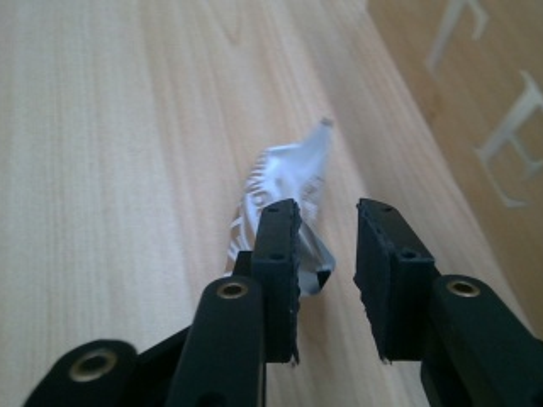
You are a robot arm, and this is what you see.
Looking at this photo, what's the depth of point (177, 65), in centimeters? About 17.6 centimeters.
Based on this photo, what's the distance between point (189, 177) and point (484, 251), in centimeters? 11.5 centimeters or so.
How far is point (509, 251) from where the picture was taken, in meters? Roughly 0.118 meters from the viewpoint.
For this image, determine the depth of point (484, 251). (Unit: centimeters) The camera is 12.8 centimeters from point (484, 251).
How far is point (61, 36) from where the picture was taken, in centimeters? Estimated at 18.8 centimeters.
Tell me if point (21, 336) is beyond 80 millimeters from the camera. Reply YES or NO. YES
